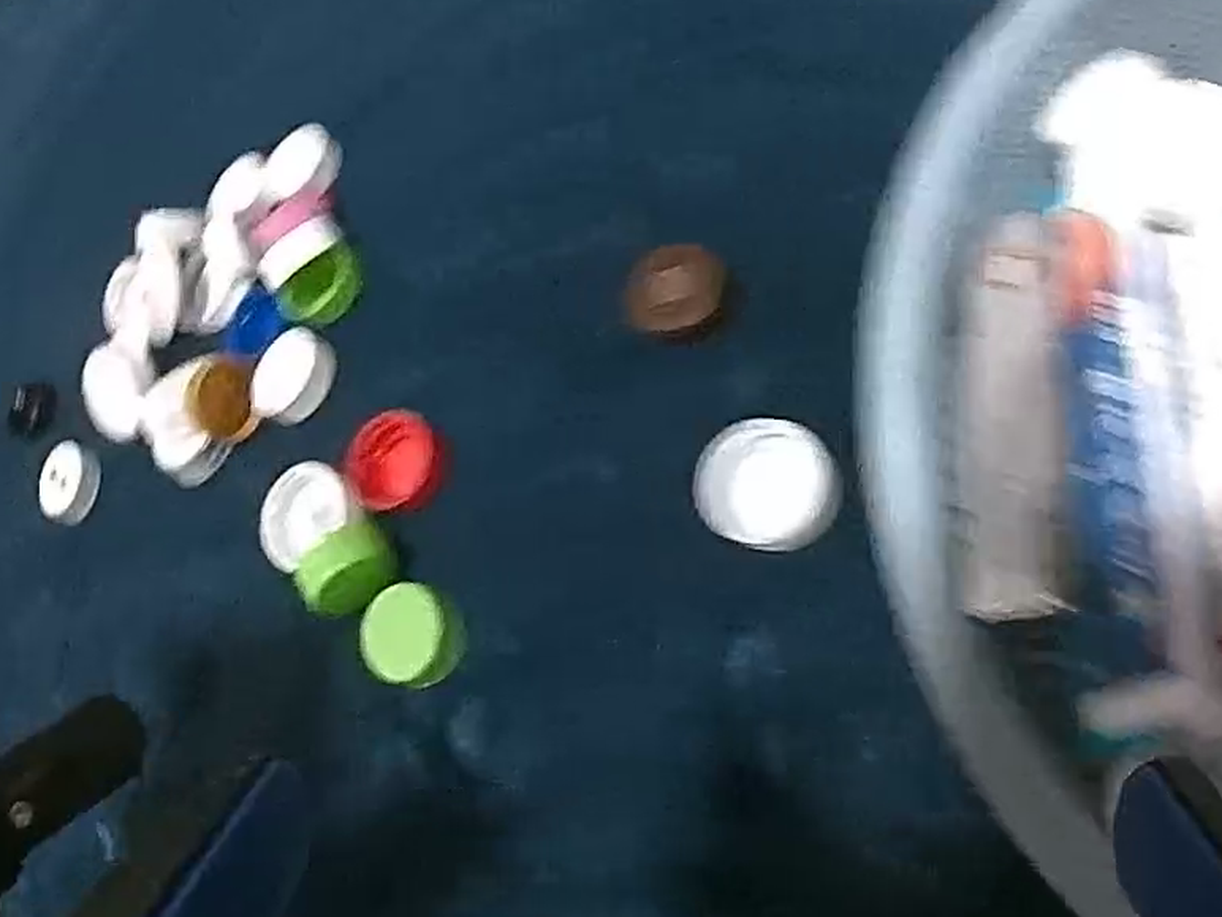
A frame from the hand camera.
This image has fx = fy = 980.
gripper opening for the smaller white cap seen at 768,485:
1.3 inches
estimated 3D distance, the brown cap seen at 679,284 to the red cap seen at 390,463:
3.7 inches
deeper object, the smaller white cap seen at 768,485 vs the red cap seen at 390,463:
The red cap
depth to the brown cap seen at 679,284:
9.8 inches
